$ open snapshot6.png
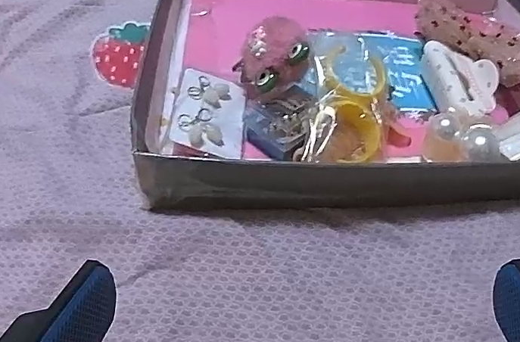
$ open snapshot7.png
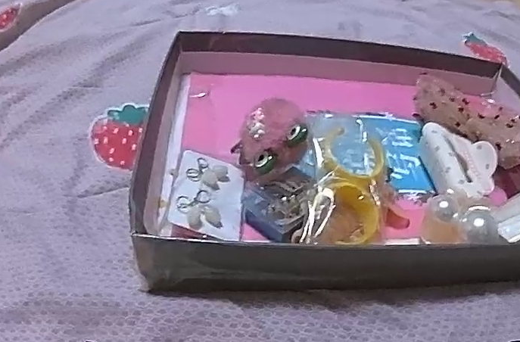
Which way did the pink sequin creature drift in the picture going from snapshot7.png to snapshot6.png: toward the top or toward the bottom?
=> toward the top
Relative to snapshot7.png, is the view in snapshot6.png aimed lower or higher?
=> lower
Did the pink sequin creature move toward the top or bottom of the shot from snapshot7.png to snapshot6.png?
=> top
